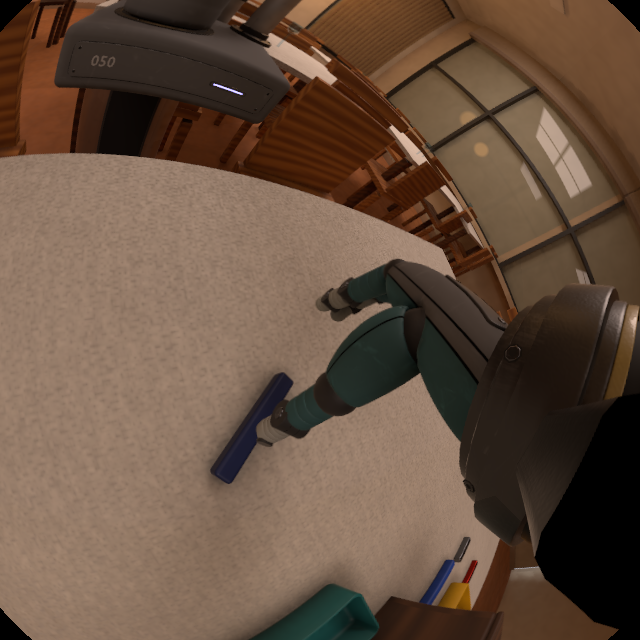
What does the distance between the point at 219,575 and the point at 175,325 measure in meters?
0.18

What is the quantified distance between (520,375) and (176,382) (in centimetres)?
17.2

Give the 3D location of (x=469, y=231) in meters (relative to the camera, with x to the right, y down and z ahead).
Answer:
(1.562, -0.924, 2.293)

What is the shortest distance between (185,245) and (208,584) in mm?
252

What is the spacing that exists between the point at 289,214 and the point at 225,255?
11.5 cm

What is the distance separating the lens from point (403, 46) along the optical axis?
3.10 m

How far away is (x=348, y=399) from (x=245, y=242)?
19.0 cm

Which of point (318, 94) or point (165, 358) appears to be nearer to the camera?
point (165, 358)

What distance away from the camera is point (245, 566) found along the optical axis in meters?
0.12

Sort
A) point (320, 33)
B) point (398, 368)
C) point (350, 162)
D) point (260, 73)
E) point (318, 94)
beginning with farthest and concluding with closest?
point (320, 33), point (350, 162), point (318, 94), point (260, 73), point (398, 368)

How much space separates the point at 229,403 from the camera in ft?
0.55

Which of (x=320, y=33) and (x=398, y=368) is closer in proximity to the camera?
(x=398, y=368)

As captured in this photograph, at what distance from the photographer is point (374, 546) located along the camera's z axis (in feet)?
0.63

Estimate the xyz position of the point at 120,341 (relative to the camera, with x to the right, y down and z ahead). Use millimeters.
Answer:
(-124, 13, 128)

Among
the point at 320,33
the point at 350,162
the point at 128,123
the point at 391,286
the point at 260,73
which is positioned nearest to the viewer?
the point at 391,286

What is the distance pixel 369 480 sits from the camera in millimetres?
223

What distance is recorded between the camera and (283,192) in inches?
11.68

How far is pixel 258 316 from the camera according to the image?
210mm

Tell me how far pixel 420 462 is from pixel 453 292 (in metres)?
0.31

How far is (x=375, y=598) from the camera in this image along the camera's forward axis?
0.524 ft

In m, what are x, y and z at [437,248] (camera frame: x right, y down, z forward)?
(0.374, -0.228, 0.747)

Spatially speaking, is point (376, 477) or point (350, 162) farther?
point (350, 162)

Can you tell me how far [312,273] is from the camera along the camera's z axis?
27.7 centimetres
